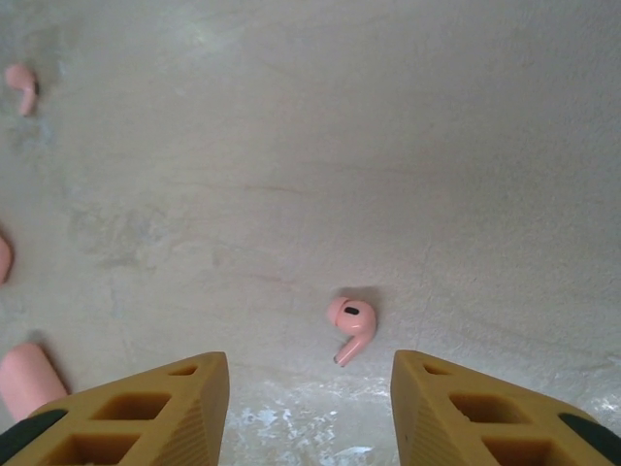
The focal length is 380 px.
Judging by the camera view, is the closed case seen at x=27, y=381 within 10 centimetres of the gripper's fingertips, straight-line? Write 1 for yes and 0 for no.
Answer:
0
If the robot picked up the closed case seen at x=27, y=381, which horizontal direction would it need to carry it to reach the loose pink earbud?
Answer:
Right
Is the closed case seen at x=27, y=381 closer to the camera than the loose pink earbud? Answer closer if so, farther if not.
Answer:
Farther
